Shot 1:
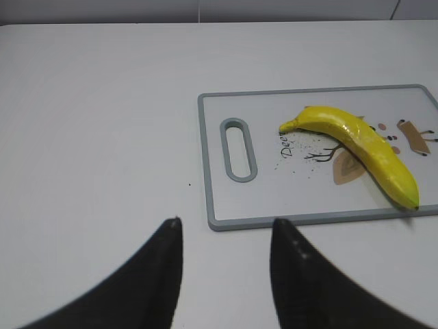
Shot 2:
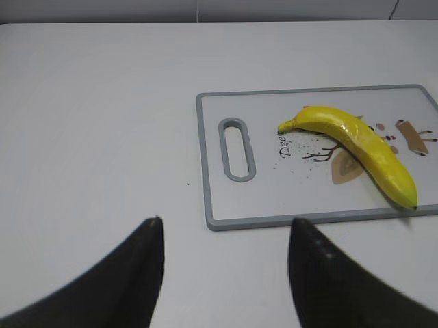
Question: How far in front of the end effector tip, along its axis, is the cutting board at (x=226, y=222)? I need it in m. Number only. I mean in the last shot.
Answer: 0.227

